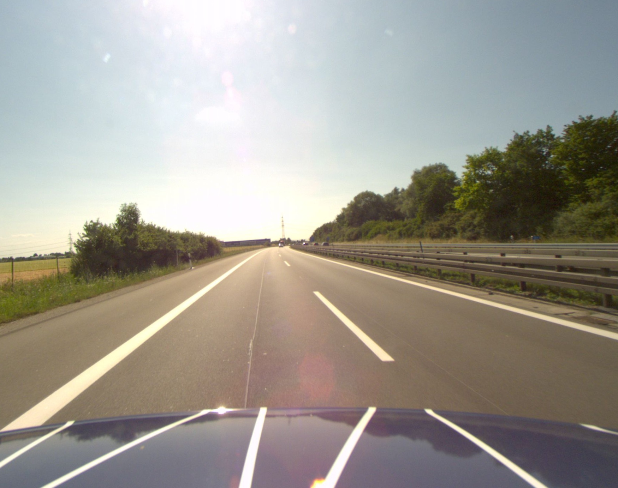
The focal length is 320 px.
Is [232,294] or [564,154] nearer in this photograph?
[232,294]

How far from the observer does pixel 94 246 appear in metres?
15.3

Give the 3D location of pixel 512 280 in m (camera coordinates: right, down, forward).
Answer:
(4.99, 0.94, 8.95)

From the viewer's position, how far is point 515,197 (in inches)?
1543

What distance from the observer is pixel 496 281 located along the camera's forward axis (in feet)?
31.0

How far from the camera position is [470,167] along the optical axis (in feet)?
128

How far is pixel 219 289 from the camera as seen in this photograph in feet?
38.5

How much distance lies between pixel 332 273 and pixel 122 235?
12130 mm

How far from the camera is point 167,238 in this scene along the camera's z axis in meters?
23.2

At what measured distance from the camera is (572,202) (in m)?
30.7

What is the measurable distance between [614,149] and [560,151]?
309 centimetres

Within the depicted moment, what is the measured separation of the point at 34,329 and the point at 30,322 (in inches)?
51.3

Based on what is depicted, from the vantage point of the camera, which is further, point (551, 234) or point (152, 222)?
point (551, 234)

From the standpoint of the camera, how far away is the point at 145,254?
68.8 feet

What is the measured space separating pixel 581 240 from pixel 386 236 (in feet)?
158

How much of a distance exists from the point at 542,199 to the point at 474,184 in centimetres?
858

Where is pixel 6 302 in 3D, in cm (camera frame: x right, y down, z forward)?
(-834, 161, 766)

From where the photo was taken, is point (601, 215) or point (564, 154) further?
point (564, 154)

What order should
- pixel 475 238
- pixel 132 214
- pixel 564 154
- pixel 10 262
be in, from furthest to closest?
pixel 475 238
pixel 564 154
pixel 132 214
pixel 10 262

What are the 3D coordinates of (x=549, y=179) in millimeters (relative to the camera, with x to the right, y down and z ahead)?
(22181, -6119, 34306)

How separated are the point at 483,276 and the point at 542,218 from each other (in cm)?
2823

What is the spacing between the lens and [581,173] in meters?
28.6

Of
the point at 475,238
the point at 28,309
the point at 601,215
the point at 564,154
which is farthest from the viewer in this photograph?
the point at 475,238
